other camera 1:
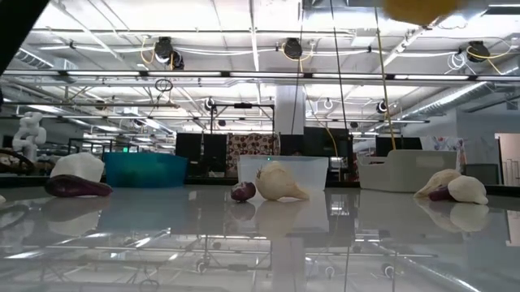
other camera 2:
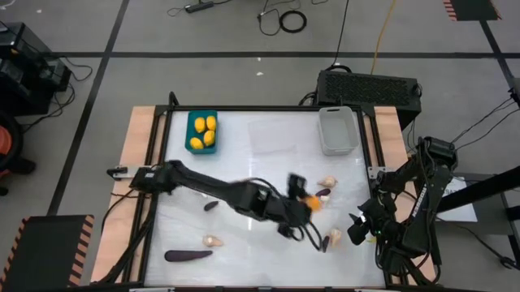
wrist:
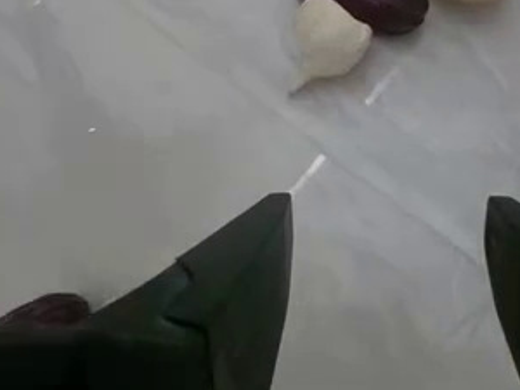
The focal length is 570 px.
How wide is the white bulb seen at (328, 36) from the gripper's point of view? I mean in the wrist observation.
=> about 3cm
